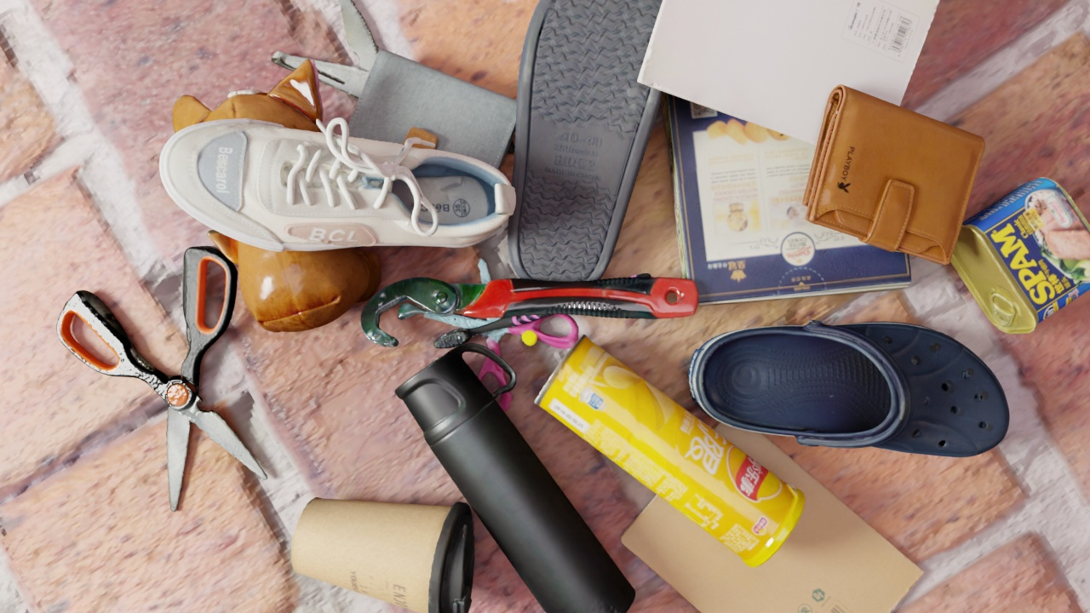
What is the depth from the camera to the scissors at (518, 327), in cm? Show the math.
Opposite edges: (480, 258), (568, 349)
Actual span across the line of sight ≈ 10.7 cm
Apparent span = √((568 − 480)² + (349 − 258)²) = 127 px
Focal length ≈ 780 px
Distance = focal length × actual span / apparent span = 780 × 10.7 / 127 = 65.7 cm
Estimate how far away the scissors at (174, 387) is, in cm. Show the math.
Opposite edges: (89, 291), (173, 511)
Actual span across the line of sight ≈ 19.9 cm
Apparent span = √((173 − 89)² + (511 − 291)²) = 235 px
Distance = focal length × actual span / apparent span = 780 × 19.9 / 235 = 66.1 cm
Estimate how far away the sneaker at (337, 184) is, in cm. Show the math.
Opposite edges: (165, 189), (510, 182)
Actual span across the line of sight ≈ 24.0 cm
Apparent span = √((510 − 165)² + (189 − 182)²) = 345 px
Distance = focal length × actual span / apparent span = 780 × 24.0 / 345 = 54.3 cm
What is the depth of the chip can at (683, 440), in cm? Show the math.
Opposite edges: (559, 364), (787, 539)
Actual span across the line of sight ≈ 22.7 cm
Apparent span = √((787 − 559)² + (539 − 364)²) = 287 px
Distance = focal length × actual span / apparent span = 780 × 22.7 / 287 = 61.7 cm
